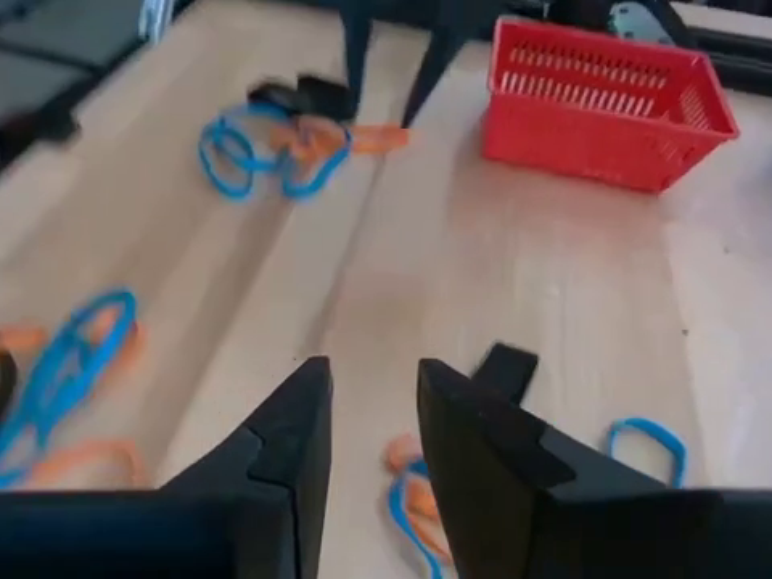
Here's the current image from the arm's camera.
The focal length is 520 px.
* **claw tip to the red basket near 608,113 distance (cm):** 29.6
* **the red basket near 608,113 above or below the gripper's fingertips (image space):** above
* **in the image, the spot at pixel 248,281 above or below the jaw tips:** above
